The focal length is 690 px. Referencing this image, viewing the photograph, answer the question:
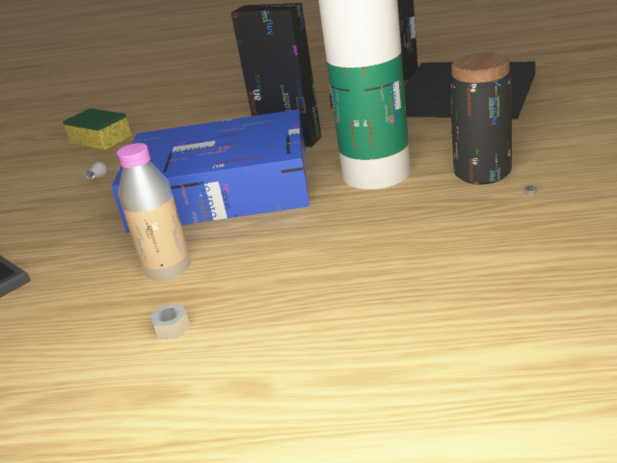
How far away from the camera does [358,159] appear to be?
0.835 m

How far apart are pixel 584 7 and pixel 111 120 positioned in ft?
3.134

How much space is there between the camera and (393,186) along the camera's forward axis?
2.783ft

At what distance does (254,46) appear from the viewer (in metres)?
0.937

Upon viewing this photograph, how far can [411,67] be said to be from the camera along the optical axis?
116.1 cm

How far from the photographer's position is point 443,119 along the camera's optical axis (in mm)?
1003

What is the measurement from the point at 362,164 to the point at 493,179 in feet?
0.508

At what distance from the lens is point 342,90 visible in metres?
0.797

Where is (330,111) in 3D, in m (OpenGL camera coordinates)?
(0.034, 0.190, -1.095)

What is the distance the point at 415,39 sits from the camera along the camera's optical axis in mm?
1145

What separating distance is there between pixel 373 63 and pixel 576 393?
419mm

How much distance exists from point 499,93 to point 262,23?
0.335 m

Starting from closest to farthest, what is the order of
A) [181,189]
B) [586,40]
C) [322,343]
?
[322,343]
[181,189]
[586,40]

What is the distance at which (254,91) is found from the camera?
3.198ft

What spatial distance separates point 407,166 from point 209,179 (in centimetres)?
24.4

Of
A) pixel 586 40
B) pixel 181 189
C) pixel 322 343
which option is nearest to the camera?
pixel 322 343

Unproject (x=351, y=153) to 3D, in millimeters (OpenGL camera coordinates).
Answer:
(52, 94, -837)

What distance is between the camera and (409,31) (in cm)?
113.2

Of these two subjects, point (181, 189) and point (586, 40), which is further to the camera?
point (586, 40)

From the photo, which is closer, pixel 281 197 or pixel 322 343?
pixel 322 343

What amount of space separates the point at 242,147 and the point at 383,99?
0.185 meters

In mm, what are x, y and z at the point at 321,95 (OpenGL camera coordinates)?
(22, 228, -1161)

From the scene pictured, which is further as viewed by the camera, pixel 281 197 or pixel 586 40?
pixel 586 40
